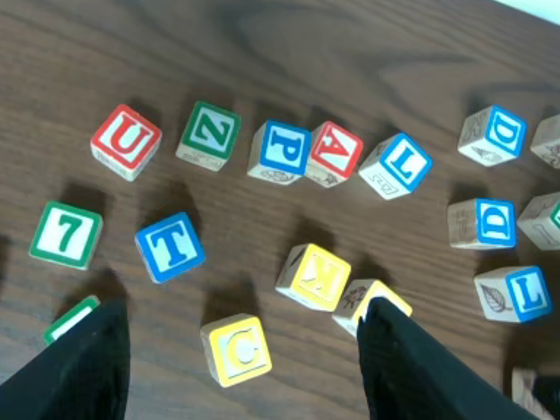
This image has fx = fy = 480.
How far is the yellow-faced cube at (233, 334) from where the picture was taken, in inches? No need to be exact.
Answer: About 10 in
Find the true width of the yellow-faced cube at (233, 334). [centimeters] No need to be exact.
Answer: About 3 cm
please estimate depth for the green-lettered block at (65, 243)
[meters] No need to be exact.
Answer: About 0.25 m
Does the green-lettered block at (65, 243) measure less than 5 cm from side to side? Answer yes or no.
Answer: Yes
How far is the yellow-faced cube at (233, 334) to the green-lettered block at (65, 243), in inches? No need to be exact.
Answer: About 4 in
